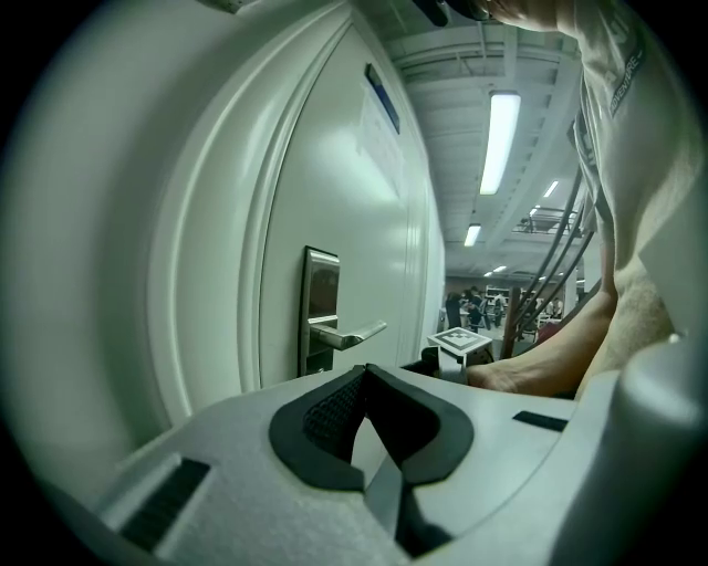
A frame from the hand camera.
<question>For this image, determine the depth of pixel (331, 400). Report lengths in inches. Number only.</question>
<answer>2.7</answer>
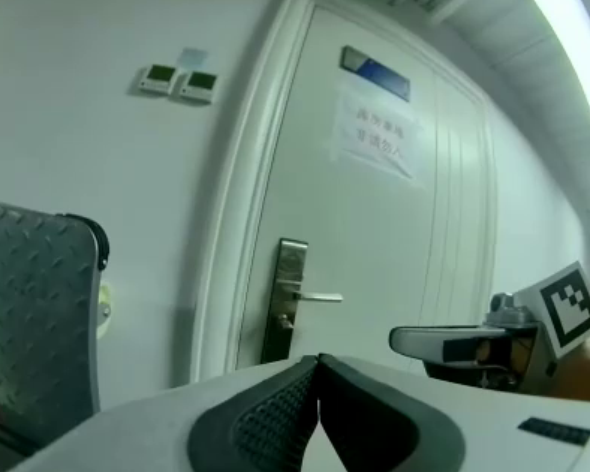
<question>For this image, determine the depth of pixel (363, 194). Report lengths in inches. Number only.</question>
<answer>24.8</answer>
